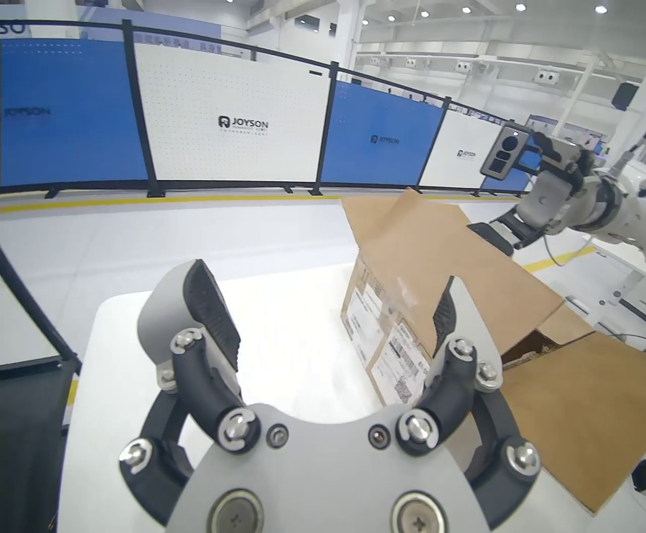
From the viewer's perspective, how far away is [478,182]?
3695 mm

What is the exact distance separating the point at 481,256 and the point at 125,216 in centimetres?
224.6

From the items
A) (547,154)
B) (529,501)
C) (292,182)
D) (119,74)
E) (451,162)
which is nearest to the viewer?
(547,154)

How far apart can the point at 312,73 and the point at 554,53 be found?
18.008ft

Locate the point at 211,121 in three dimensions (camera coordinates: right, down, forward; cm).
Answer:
(-96.3, -117.5, 189.8)

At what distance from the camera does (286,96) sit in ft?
6.59

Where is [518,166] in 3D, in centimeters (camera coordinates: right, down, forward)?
(24.0, -12.8, 29.7)

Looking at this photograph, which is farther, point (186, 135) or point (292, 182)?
point (292, 182)

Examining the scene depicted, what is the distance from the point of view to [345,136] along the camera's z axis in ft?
8.02

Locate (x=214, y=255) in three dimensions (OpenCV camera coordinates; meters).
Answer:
(-0.765, -0.078, 1.581)

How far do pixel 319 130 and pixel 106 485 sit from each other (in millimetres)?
2592

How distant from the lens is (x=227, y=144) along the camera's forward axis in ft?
6.74

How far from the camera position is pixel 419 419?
0.06 m

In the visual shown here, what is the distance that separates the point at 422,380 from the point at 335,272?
35.3 cm

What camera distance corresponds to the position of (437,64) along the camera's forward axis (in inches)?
211.72

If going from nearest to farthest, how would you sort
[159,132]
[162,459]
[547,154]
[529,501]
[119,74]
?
1. [162,459]
2. [547,154]
3. [529,501]
4. [119,74]
5. [159,132]

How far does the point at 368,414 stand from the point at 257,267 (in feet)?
4.43

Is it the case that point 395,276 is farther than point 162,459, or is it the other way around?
point 395,276

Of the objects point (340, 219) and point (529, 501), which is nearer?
point (529, 501)

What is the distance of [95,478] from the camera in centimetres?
23.2

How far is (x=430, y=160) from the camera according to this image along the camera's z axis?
3059 millimetres

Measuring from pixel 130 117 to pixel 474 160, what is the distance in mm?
3897

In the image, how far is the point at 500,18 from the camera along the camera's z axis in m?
4.30
